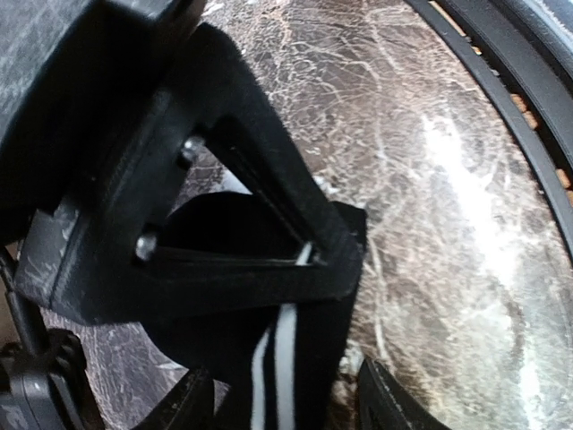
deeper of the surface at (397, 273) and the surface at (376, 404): the surface at (397, 273)
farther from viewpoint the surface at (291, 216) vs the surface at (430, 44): the surface at (430, 44)
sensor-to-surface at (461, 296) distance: 89 millimeters
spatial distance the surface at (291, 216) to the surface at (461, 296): 65 millimeters
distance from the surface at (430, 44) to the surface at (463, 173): 63 millimeters
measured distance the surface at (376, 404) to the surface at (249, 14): 200 millimeters
